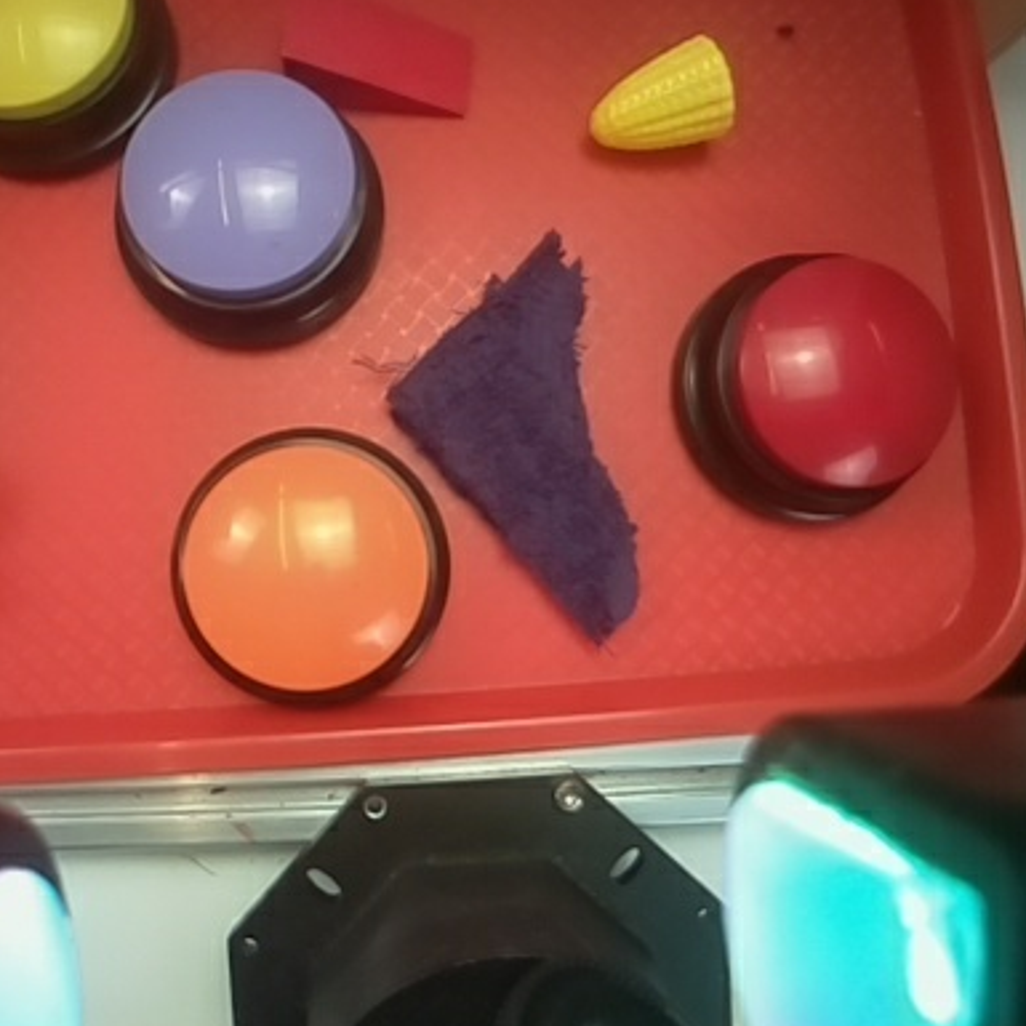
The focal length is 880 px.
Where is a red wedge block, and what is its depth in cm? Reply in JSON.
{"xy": [379, 54], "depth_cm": 29.3}
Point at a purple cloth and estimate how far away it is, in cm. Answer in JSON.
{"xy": [526, 427], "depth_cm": 28.2}
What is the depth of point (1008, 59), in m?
0.309
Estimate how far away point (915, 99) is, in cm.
30.4
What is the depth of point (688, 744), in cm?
28.7
